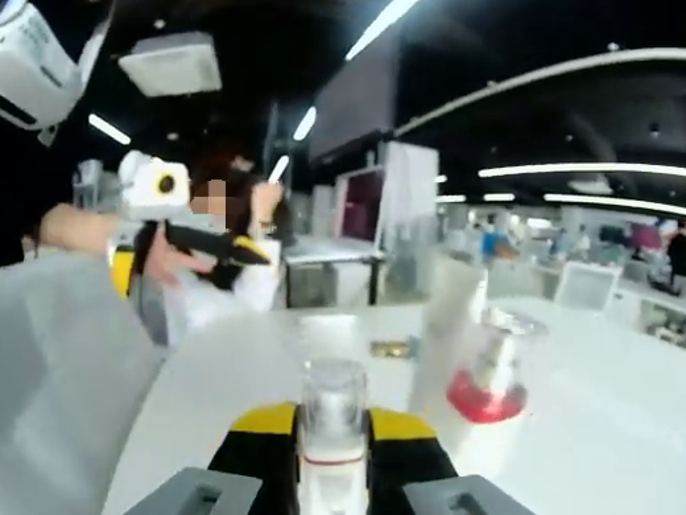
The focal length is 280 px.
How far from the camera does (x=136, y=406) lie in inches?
8.83

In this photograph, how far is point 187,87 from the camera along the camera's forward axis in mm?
2303

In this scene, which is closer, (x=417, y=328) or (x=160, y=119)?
(x=417, y=328)

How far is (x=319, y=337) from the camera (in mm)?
499

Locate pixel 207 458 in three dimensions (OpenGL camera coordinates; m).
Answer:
(-0.120, -0.177, -0.179)

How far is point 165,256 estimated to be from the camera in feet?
0.950

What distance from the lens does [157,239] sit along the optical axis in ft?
0.922

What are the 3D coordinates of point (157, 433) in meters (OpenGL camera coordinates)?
(-0.185, -0.172, -0.191)

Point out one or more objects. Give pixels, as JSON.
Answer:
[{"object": "small clear-capped bottle", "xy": [334, 457]}]

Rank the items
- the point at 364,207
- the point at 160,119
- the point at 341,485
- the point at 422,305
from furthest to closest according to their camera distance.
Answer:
the point at 160,119, the point at 364,207, the point at 422,305, the point at 341,485

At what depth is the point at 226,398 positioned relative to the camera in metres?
0.280

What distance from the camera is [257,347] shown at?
1.415 ft

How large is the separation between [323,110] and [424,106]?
3179 millimetres

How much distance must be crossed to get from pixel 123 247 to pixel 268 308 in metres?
0.470

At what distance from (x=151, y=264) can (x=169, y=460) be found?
223mm

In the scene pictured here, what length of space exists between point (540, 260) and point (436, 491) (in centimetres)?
302.7

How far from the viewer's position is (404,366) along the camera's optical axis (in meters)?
0.396

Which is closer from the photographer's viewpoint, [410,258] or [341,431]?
[341,431]
